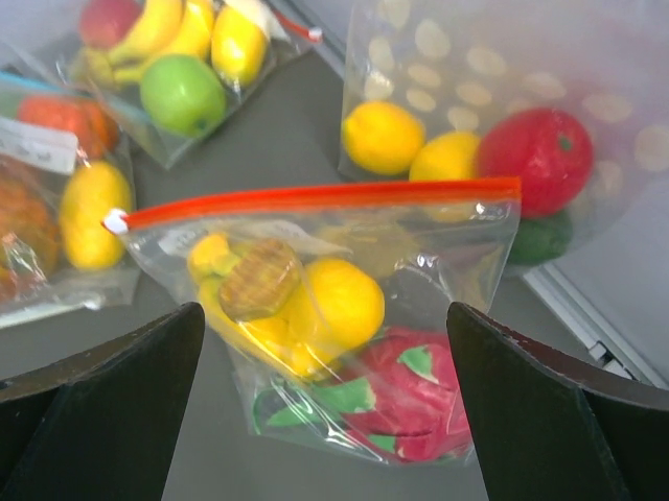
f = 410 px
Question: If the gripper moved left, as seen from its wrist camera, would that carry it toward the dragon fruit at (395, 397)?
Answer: no

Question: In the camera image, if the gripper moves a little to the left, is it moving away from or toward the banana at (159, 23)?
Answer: toward

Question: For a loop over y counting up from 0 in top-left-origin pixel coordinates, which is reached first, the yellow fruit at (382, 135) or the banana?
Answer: the banana

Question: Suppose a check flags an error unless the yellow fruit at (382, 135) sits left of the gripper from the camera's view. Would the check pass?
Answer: no

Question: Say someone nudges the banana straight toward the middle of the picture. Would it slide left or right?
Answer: right

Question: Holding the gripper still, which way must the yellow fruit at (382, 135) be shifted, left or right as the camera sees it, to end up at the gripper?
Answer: left

